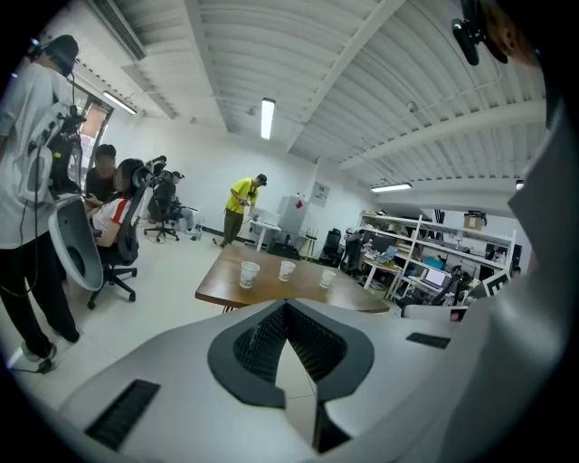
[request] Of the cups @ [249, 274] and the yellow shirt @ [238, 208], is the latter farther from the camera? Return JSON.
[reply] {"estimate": true}
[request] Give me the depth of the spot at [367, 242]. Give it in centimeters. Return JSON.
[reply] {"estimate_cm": 328.3}
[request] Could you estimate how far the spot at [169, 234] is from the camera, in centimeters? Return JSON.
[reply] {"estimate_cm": 221.8}
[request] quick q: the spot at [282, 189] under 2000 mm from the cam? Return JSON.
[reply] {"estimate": false}
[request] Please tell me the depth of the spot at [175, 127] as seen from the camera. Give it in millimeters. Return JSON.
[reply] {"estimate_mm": 2622}
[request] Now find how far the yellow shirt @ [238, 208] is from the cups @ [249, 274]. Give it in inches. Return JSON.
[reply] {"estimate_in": 82.3}
